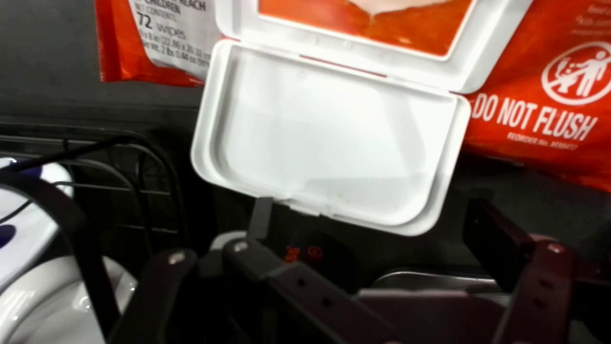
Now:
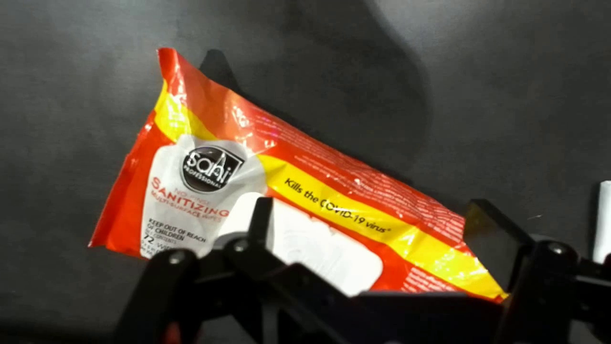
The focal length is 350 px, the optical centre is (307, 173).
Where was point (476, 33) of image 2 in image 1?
out of view
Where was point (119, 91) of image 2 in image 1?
out of view
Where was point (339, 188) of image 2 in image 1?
out of view
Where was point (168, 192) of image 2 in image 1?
out of view
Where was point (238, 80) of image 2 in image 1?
out of view
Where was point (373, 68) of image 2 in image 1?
out of view
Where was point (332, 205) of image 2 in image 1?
out of view
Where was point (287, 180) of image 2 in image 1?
out of view
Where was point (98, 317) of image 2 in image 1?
[90, 98]
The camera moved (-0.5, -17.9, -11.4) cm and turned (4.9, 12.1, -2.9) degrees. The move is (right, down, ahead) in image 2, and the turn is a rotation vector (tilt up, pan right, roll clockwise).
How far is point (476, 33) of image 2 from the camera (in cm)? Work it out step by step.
In image 1: out of view, so can't triangulate
Estimated depth ≈ 22.9 cm
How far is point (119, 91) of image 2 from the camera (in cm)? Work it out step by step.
In image 1: out of view, so can't triangulate
Estimated depth ≈ 25.7 cm
